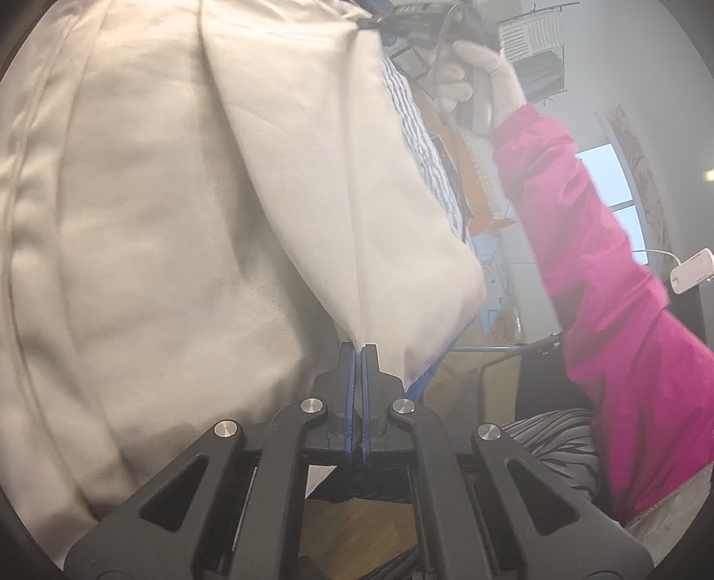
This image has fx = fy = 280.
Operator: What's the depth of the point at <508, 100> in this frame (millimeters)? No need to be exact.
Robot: Roughly 191 mm.
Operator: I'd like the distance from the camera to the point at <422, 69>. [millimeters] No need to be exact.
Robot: That's 1715 mm.
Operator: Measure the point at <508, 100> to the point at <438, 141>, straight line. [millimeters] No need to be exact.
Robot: About 1744 mm, straight-line.
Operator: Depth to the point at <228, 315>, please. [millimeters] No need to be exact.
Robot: It's about 153 mm away.
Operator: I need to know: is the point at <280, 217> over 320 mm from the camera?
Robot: No
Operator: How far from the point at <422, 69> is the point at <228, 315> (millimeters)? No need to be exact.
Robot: Just about 2450 mm.
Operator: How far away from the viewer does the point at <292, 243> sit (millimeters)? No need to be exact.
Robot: Close to 162 mm.
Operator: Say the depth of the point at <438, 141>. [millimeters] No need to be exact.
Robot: About 1675 mm.
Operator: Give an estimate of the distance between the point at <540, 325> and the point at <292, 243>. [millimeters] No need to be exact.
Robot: Just about 3207 mm.
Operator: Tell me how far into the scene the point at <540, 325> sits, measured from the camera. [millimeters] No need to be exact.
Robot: The point at <540, 325> sits about 2552 mm away.
